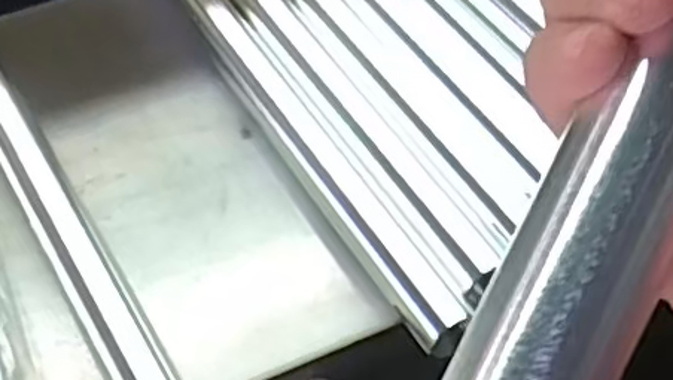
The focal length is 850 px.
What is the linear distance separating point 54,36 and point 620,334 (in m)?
0.43

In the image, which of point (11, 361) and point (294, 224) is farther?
point (294, 224)

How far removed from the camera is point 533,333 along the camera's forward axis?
16.1 centimetres

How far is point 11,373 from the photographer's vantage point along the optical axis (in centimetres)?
36.2

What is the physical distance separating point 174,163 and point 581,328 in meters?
0.33

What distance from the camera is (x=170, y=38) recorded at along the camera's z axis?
530 millimetres

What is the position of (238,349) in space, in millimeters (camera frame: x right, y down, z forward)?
(-45, 74, 389)

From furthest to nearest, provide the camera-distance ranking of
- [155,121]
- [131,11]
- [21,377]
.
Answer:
1. [131,11]
2. [155,121]
3. [21,377]

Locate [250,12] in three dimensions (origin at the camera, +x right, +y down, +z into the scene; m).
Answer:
(-0.050, -0.102, 0.495)

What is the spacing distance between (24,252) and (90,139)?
0.264 feet

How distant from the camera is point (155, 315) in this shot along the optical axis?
39.9 centimetres

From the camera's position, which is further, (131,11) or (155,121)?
(131,11)

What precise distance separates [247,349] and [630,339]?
252mm

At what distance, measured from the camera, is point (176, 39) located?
20.83 inches

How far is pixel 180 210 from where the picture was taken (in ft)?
1.43

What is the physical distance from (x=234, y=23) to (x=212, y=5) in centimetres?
1.9

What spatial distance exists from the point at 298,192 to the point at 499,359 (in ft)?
0.92

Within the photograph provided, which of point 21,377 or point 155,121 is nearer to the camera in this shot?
point 21,377

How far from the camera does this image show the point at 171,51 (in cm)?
52.9

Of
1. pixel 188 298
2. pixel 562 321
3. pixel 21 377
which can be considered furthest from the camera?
pixel 188 298

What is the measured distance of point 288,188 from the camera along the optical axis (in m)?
0.44

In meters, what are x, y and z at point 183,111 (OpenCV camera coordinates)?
(-0.086, -0.044, 0.479)

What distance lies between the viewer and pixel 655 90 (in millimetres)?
167
